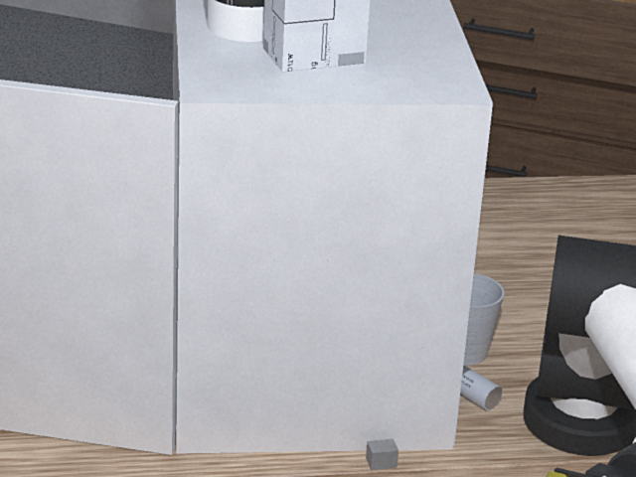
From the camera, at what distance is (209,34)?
1857mm

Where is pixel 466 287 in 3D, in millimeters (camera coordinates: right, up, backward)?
(163, -54, -1840)

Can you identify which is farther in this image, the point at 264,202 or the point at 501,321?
the point at 501,321

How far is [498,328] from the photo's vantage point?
218.1 cm

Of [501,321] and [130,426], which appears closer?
[130,426]

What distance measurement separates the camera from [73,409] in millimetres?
1902

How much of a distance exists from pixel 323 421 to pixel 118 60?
2.83 m

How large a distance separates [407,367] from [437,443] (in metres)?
0.12

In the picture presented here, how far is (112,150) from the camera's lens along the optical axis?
1729 millimetres

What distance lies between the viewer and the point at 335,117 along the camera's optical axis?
1.72 meters

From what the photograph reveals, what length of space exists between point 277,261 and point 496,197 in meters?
0.77

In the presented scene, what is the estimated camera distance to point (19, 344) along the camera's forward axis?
1.87 meters

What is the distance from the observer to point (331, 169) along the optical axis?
5.745 ft

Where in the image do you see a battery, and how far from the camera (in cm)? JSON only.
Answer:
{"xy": [480, 390], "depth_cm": 200.8}

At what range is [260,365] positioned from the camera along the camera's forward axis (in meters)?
1.87

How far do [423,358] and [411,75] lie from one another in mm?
323

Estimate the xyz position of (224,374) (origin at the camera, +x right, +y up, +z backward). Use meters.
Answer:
(-0.105, -0.151, -1.868)
